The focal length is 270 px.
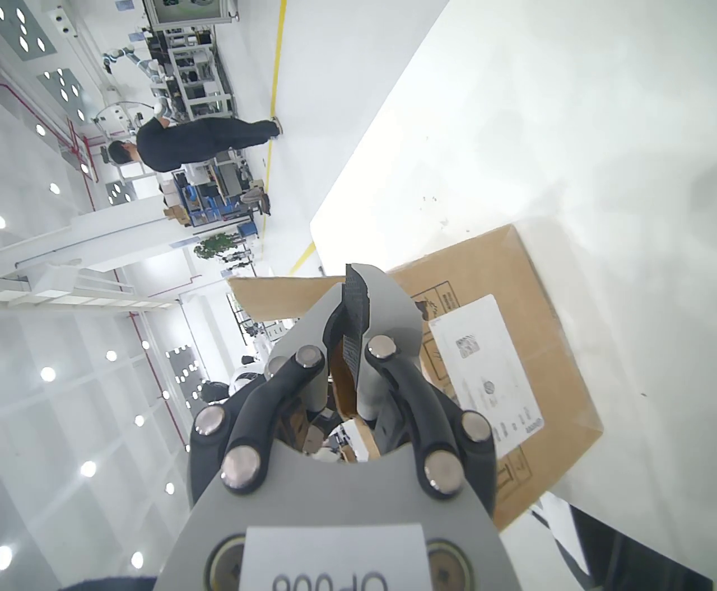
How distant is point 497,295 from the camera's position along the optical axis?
24.3 centimetres

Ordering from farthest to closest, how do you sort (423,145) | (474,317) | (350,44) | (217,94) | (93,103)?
(93,103), (217,94), (350,44), (423,145), (474,317)

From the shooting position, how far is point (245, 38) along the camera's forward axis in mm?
2668

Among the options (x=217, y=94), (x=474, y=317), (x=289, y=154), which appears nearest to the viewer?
(x=474, y=317)

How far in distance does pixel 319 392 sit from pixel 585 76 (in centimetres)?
26.7

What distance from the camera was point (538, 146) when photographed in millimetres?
216

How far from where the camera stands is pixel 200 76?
4.177m

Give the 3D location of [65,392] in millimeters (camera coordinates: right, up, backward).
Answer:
(-4313, -1628, -3864)

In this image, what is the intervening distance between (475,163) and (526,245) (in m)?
0.101

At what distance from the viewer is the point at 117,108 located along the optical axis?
4.881 metres

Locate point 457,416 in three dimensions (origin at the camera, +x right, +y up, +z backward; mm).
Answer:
(29, -35, -70)

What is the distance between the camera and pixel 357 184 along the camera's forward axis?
0.523 meters

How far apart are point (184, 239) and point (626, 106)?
6.463m

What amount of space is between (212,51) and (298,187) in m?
3.379

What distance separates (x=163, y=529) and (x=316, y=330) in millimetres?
7251

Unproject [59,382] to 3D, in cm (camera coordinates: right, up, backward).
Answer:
(-437.6, -146.3, -382.9)

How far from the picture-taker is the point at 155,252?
18.183 ft

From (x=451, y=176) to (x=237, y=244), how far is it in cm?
674.7

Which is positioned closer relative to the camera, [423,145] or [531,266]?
[531,266]

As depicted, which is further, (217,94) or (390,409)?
(217,94)

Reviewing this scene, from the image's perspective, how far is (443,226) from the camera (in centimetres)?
35.5

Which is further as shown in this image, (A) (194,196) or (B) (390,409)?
(A) (194,196)

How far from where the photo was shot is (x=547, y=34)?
6.96 inches
